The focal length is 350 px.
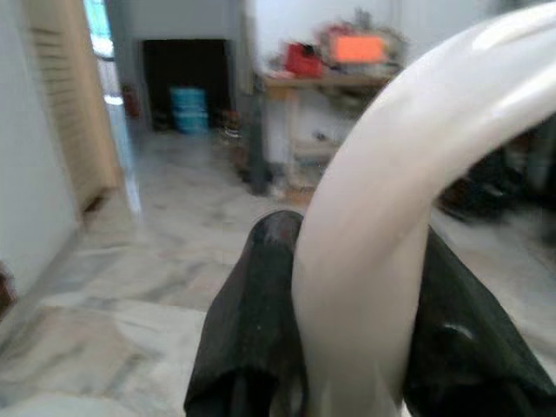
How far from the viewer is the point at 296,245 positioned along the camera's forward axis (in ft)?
0.209

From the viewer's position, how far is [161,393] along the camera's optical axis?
0.938m

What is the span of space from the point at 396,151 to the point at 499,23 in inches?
1.14

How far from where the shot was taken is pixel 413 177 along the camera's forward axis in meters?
0.066

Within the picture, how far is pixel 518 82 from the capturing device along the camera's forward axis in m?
0.061

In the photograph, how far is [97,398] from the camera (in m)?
0.923

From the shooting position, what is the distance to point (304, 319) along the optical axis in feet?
0.196

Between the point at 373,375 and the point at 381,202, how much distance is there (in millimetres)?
30

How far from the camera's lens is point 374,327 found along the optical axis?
0.188 feet

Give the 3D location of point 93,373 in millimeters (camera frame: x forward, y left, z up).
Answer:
(989, 517, -477)

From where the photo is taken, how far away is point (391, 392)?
2.54 inches

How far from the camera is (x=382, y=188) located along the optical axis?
6.6cm

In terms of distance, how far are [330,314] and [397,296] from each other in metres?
0.011

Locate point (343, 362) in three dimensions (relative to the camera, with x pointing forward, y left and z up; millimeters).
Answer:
(60, -11, -27)

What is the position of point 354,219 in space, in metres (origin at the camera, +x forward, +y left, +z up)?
(0.065, -0.014, -0.003)
